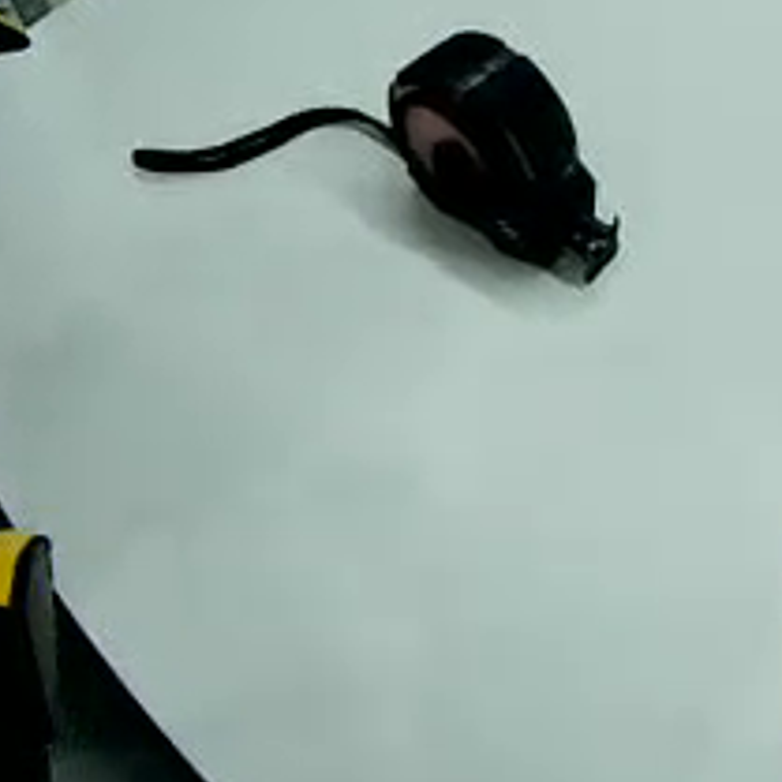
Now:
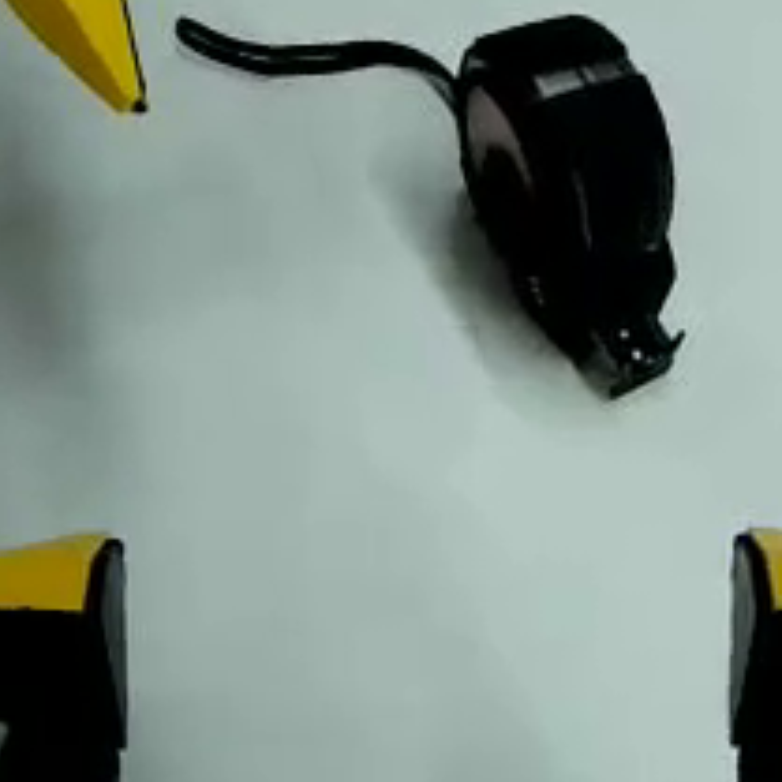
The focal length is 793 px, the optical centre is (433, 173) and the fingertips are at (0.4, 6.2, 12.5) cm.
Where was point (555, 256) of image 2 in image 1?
[510, 198]
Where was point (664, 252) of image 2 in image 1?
[580, 170]
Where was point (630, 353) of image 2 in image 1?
[587, 246]
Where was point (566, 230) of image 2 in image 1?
[514, 174]
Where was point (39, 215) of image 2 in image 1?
[86, 333]
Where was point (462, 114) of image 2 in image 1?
[400, 133]
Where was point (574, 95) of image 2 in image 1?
[484, 84]
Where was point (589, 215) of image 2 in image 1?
[526, 157]
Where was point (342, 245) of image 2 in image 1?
[340, 260]
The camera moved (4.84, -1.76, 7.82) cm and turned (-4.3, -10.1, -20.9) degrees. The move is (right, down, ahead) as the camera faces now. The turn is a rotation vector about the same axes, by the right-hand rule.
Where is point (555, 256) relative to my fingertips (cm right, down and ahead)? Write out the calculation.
Same point in image 1: (510, 198)
Lens distortion: small
Corrected for the turn = (510, 198) rotated by (4.3, 10.1, 20.9) degrees = (648, 192)
Parallax in x = 648 - 555 = 93 px
Pixels from centre = 648 - 433 = 215 px
Depth = (focal length · move right - pixels from centre · move ahead) / parallax = (793 · 4.84 - 215 · 7.82) / 93 = (3838.12 - 1681.3) / 93 = 2156.82 / 93 = 23.2 cm
Right of the camera = (x - centre x) · depth / focal length = (555 - 433) · 23.2 / 793 = 3.6 cm
Down from the camera = (y - centre y) · depth / focal length = (256 - 173) · 23.2 / 793 = 2.4 cm
From the fingertips = (right, down, depth) - fingertips = (3.6, 2.4, 23.2) - (0.4, 6.2, 12.5) = (3.2, -3.8, 10.7) cm
Would closing now pinch that exact spot? no
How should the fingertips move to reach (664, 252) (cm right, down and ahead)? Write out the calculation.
Same point in image 1: (580, 170)
Lens distortion: small
Corrected for the turn = (580, 170) rotated by (4.3, 10.1, 20.9) degrees = (730, 191)
Parallax in x = 730 - 664 = 66 px
Pixels from centre = 730 - 433 = 297 px
Depth = (focal length · move right - pixels from centre · move ahead) / parallax = (793 · 4.84 - 297 · 7.82) / 66 = (3838.12 - 2322.54) / 66 = 1515.58 / 66 = 23.0 cm
Right of the camera ≈ 6.9 cm
Down from the camera ≈ 2.4 cm
From the fingertips = (right, down, depth) - fingertips = (6.9, 2.4, 23.0) - (0.4, 6.2, 12.5) = (6.5, -3.8, 10.5) cm
Would closing now pinch that exact spot? no
